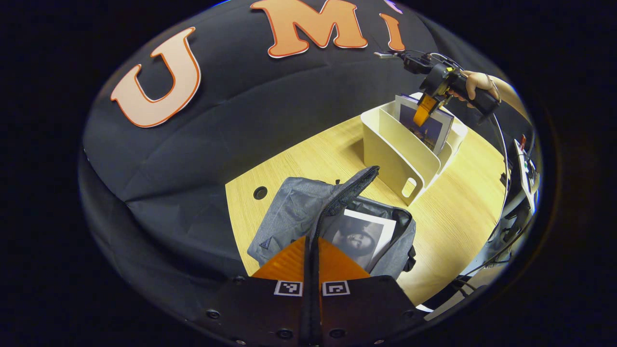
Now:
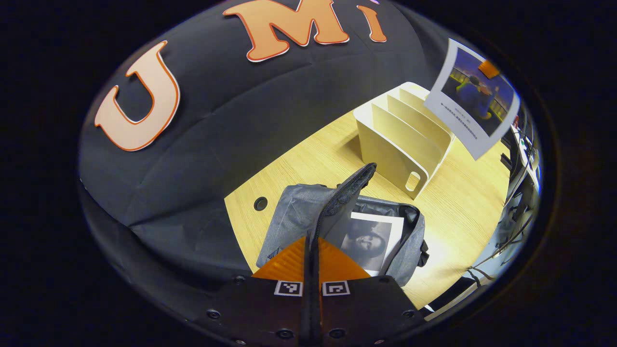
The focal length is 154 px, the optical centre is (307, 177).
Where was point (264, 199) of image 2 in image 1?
[264, 189]
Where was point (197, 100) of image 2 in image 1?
[215, 87]
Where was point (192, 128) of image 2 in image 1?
[206, 113]
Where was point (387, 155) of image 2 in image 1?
[388, 160]
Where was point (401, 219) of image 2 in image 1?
[393, 222]
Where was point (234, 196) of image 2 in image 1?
[235, 183]
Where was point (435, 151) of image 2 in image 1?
[434, 162]
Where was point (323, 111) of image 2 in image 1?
[333, 111]
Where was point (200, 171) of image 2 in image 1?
[207, 156]
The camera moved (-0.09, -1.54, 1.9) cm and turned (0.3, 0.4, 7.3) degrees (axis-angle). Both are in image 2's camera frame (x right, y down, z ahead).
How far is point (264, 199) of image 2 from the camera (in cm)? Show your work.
In image 1: (264, 189)
Lens distortion: small
Without the rotation = (264, 189) rotated by (-0.3, -0.4, -7.3) degrees = (265, 195)
Shift in y = 195 - 199 = -4 px, too small to triangulate
Depth ≈ 53.9 cm
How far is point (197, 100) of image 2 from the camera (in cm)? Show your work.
In image 1: (215, 87)
Lens distortion: too large to triangulate
Depth ≈ 27.0 cm
